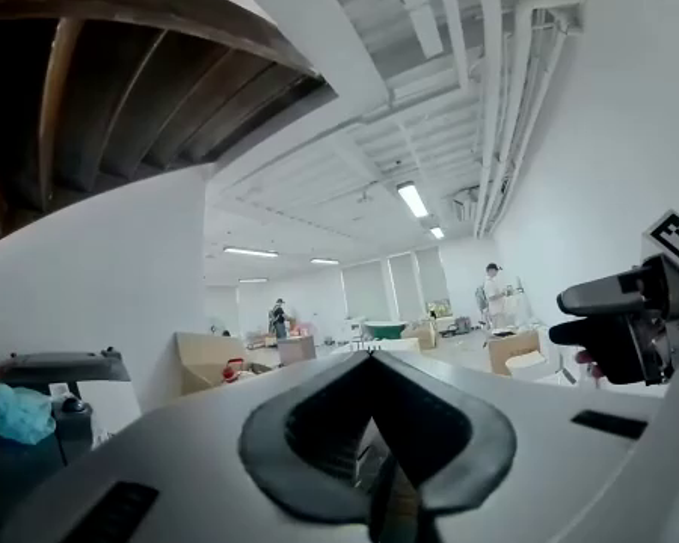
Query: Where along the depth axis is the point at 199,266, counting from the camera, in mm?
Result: Looks like 1654 mm.
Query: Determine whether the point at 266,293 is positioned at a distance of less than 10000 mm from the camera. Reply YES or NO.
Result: YES
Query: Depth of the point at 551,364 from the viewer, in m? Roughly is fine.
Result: Looks like 1.75 m.
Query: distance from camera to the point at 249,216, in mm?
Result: The camera is 2856 mm from the point at 249,216.
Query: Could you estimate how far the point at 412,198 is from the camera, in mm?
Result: Looks like 2433 mm.
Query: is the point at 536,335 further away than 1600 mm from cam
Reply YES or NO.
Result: YES
